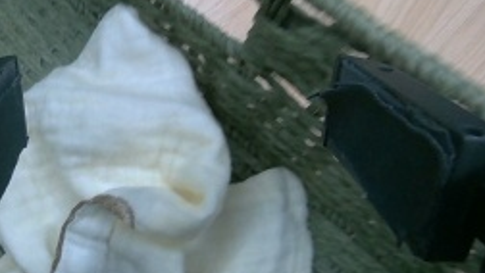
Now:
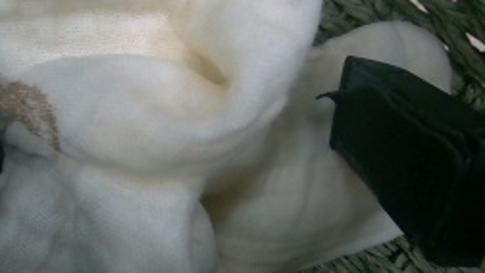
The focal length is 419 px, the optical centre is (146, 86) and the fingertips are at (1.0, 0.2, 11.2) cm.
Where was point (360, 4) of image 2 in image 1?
[256, 164]
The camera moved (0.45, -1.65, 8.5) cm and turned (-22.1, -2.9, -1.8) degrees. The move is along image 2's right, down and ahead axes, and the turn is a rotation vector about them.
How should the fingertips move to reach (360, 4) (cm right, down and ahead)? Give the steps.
Same point in image 1: (256, 164)
Lens distortion: small
Without the rotation = (256, 164) rotated by (22.1, 2.9, 1.8) degrees = (279, 4)
Parallax in x = 279 - 360 = -81 px
Pixels from centre = 279 - 146 = 133 px
Depth = (focal length * move right - pixels from centre * move ahead) / parallax = (419 * 0.45 - 133 * 8.5) / (-81) = (188.55 - 1130.5) / (-81) = -941.95 / (-81) = 11.6 cm
Right of the camera = (x - centre x) * depth / focal length = (360 - 146) * 11.6 / 419 = 5.9 cm
Down from the camera = (y - centre y) * depth / focal length = (4 - 86) * 11.6 / 419 = -2.3 cm
Offset = (right, down, depth) - fingertips = (5.9, -2.3, 11.6) - (1.0, 0.2, 11.2) = (4.9, -2.5, 0.4) cm
Between the fingers? no
